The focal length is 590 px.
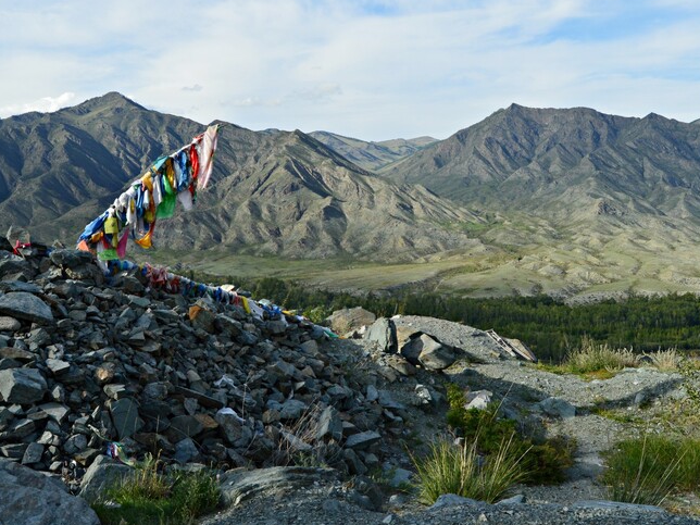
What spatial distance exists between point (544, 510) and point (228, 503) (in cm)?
351

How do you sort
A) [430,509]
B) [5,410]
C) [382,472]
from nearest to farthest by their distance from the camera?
[430,509], [5,410], [382,472]

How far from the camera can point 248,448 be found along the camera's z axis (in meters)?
9.38

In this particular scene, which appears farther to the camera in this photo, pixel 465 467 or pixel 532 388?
pixel 532 388

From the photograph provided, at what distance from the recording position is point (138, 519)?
20.9 ft

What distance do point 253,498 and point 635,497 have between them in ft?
16.7

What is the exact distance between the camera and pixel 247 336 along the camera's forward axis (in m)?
13.2

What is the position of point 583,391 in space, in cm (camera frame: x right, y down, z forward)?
(674, 375, 1737)

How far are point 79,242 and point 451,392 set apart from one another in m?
9.44

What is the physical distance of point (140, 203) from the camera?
13.6m

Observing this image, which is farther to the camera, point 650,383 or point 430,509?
point 650,383

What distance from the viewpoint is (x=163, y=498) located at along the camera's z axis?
22.6 ft

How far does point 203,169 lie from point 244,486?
8.90m

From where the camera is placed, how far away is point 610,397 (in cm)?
1655

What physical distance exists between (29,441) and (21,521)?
6.68 feet

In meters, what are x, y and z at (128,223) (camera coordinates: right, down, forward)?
(-5.11, -0.90, 13.53)

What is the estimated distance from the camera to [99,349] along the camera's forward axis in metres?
9.87

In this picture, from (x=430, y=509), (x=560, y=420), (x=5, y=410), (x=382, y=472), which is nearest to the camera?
(x=430, y=509)

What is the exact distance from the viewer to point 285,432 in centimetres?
996

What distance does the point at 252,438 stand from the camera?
9.64m

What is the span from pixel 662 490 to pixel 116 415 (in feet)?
27.2

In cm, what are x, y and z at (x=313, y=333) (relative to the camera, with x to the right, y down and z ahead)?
(-105, 203, 1694)

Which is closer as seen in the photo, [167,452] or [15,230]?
[167,452]
